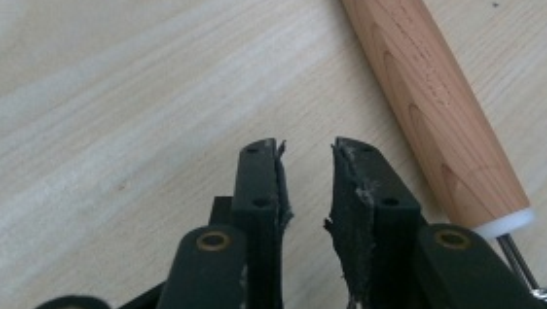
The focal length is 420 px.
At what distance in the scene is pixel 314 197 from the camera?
5.26 inches

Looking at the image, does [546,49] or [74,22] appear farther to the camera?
[546,49]

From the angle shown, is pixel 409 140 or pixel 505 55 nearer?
pixel 409 140

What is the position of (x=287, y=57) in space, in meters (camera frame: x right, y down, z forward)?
(0.005, -0.033, 0.143)

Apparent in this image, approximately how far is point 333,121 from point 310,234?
0.038 m

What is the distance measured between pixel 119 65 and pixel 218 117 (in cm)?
3.5

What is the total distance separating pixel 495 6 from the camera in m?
0.163

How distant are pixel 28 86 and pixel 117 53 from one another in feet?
0.092

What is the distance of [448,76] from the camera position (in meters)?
0.127

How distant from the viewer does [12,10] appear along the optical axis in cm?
13.0

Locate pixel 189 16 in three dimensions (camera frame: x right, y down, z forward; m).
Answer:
(-0.028, -0.046, 0.140)

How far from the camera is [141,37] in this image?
0.444 feet

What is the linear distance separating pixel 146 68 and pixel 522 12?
0.474 feet

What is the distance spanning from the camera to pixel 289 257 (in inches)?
5.04

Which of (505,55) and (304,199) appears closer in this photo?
(304,199)

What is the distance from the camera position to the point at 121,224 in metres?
0.123

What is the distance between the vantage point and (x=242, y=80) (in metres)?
0.138

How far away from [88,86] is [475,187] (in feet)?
0.391

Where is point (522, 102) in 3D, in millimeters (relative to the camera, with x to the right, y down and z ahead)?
(92, -19, 155)

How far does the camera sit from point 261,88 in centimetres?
13.9

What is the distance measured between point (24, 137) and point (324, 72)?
0.095 metres
